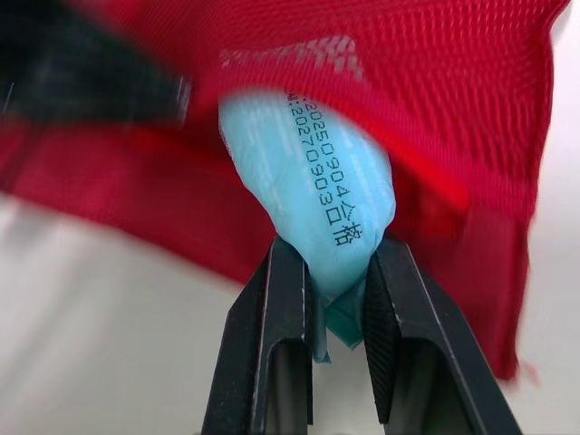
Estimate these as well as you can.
Estimate the camera's range to the spot at pixel (251, 74). (in cm) Format: JSON
=> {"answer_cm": 8.6}
Which is farther from the spot the photo was taken from, the spot at pixel (389, 172) or the spot at pixel (506, 20)? Format: JSON
=> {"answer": "spot at pixel (506, 20)"}
distance camera the light blue packet at (312, 198)
(in cm) Format: JSON
=> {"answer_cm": 7.6}
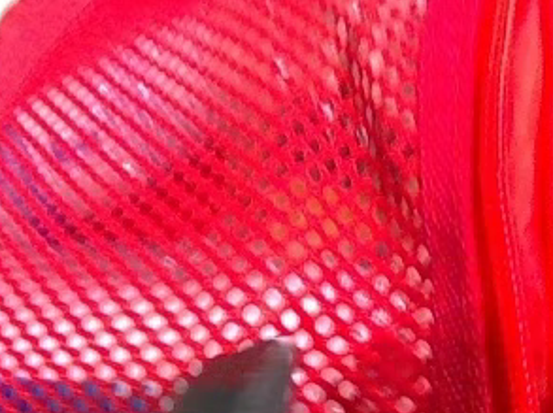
Estimate the camera's range to the zip at (516, 210). (in cm) Format: JSON
=> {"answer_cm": 10.5}
Which is farther from the spot the photo was taken from, the spot at pixel (502, 395) or the spot at pixel (187, 51)? Format: JSON
=> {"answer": "spot at pixel (187, 51)"}
distance camera the spot at pixel (363, 379)
(in cm) Format: JSON
=> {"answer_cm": 10.0}
